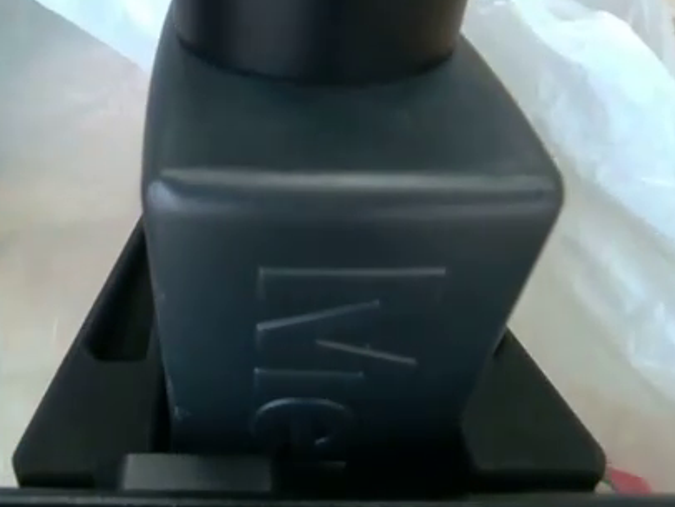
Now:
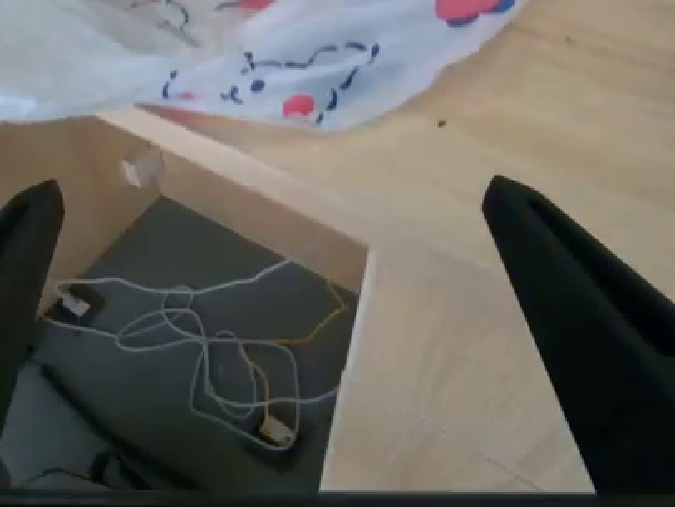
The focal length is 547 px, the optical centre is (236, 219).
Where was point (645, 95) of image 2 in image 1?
out of view
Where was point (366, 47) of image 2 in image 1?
out of view
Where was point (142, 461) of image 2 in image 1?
out of view
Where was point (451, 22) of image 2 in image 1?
out of view
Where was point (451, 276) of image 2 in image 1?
out of view
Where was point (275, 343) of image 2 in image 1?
out of view
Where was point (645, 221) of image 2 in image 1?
out of view
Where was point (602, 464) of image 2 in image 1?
on the gripper
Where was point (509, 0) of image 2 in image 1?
out of view
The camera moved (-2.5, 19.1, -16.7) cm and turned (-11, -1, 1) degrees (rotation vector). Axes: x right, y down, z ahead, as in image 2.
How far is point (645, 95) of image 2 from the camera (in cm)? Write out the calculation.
In image 1: out of view, so can't triangulate
Depth ≈ 21.8 cm
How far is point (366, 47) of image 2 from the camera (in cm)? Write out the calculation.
In image 1: out of view, so can't triangulate
Depth ≈ 20.9 cm
